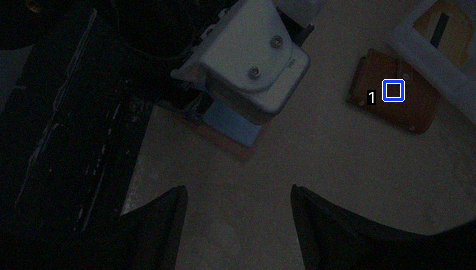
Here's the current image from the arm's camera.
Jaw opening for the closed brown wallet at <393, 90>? 0.109 m
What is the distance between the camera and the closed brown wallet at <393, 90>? 0.301 m
